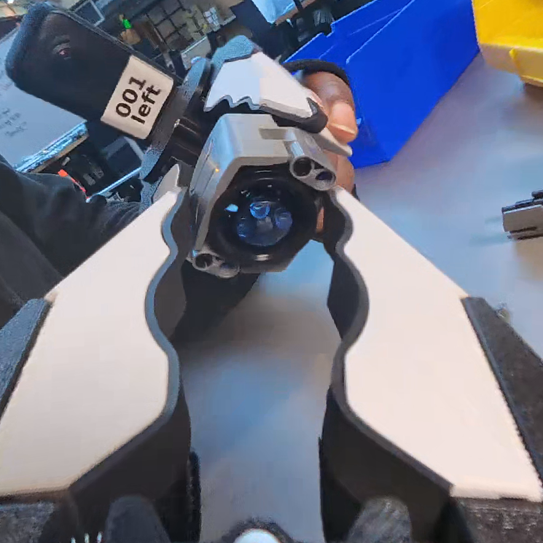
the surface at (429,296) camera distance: 9.4 cm
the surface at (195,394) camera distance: 33.2 cm
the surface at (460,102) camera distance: 48.2 cm
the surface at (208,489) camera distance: 25.8 cm
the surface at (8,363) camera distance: 7.9 cm
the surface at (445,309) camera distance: 9.1 cm
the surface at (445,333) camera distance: 8.7 cm
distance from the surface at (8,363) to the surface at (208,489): 20.3 cm
